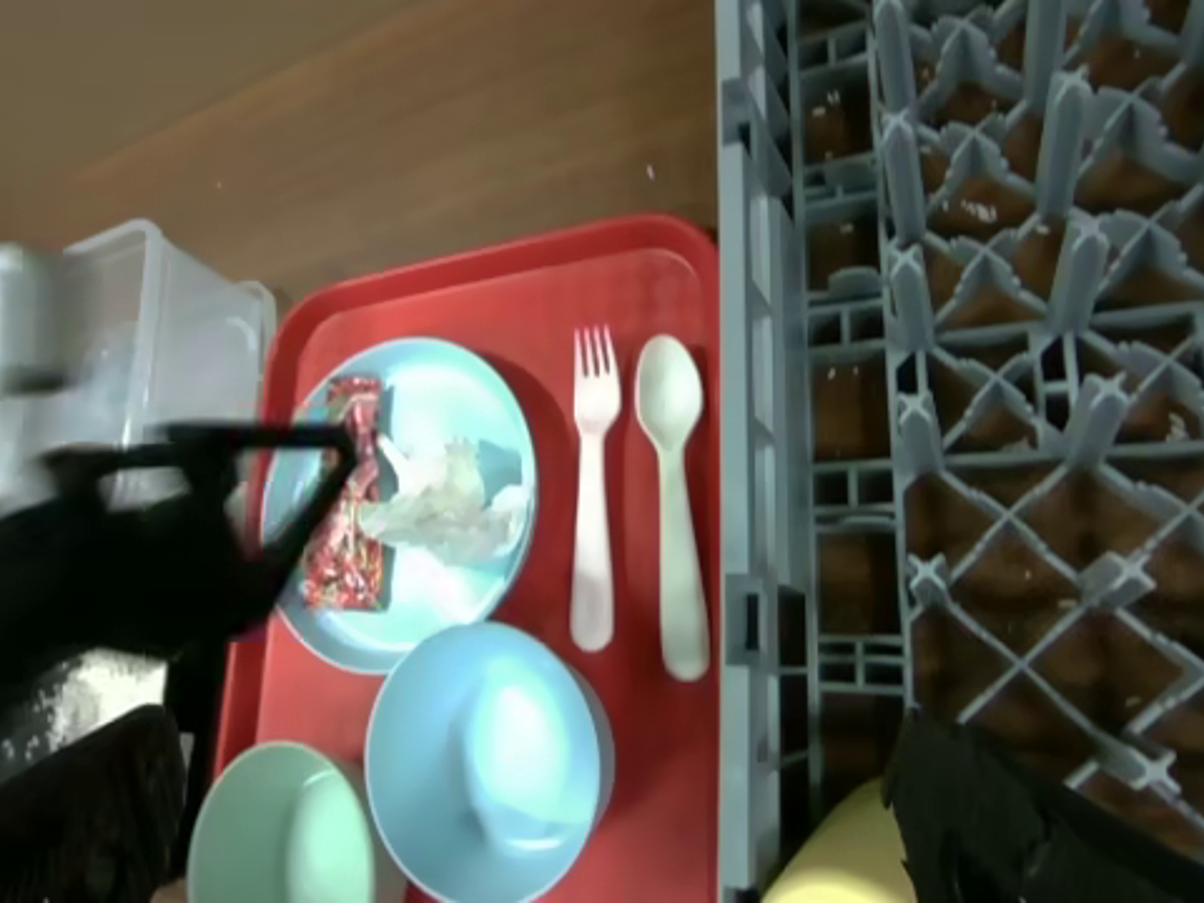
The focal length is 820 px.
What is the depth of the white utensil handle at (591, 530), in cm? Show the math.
Real span: about 10.3 cm
Edge pixels: (591, 437), (591, 650)
Span in the image = 650 - 437 = 213 px
Distance = focal length * real span / span in the image = 820 * 10.3 / 213 = 39.7 cm
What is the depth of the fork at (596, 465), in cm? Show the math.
Real span: about 16.1 cm
Edge pixels: (593, 651), (599, 327)
Span in the image = sqrt((599 - 593)^2 + (651 - 327)^2) = 324 px
Distance = focal length * real span / span in the image = 820 * 16.1 / 324 = 40.7 cm
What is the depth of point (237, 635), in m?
0.248
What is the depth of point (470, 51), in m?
0.529
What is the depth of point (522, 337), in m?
0.448
